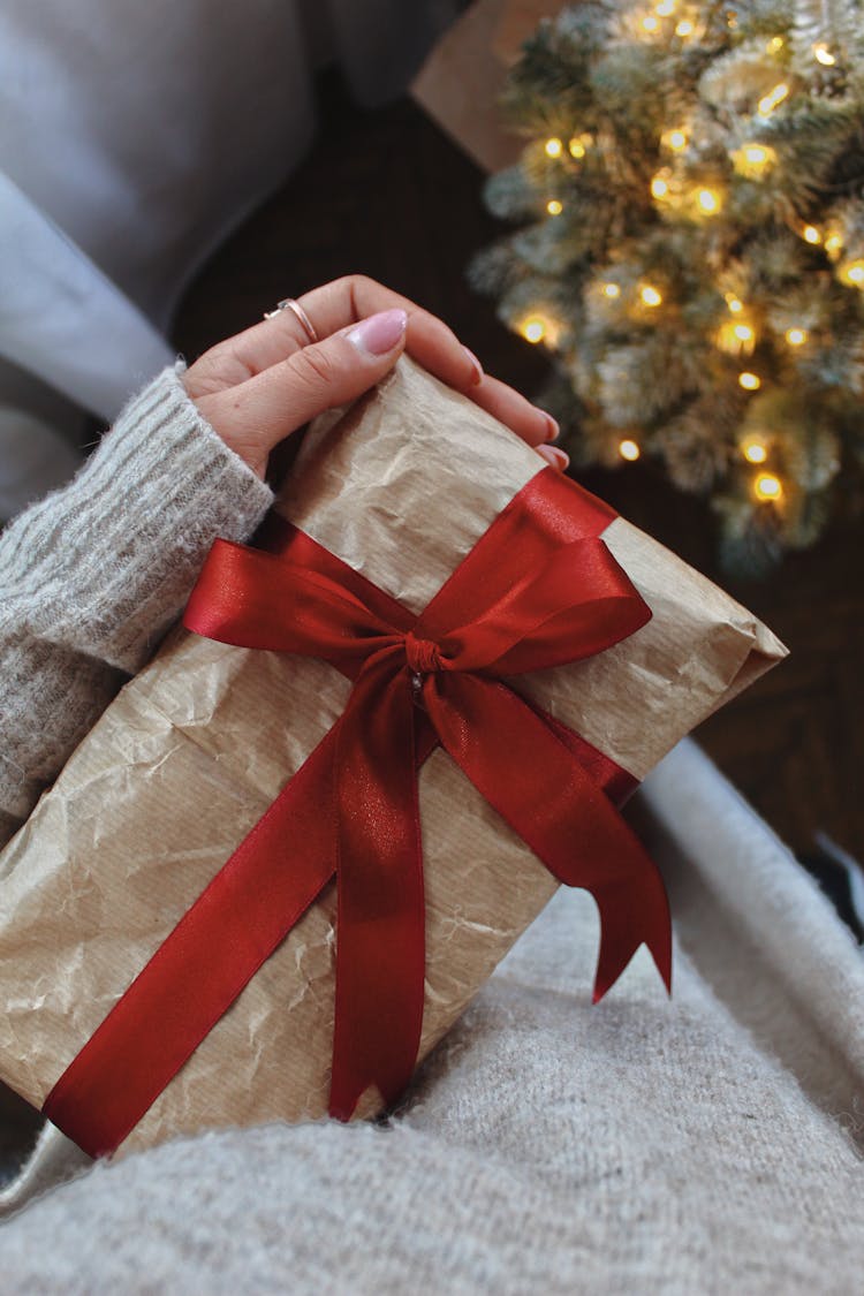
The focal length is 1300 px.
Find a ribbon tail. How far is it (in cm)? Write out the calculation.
Position in the image: (376, 892)
Opposite edges: (349, 1118), (387, 651)
Apparent size = √((387 - 349)² + (1118 - 651)²) = 469 px
Actual size ≈ 14.0 cm
Depth = focal length × actual size / apparent size = 1300 × 14.0 / 469 = 38.8 cm
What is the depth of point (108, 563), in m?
0.398
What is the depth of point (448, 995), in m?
0.399
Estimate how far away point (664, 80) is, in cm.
52.3
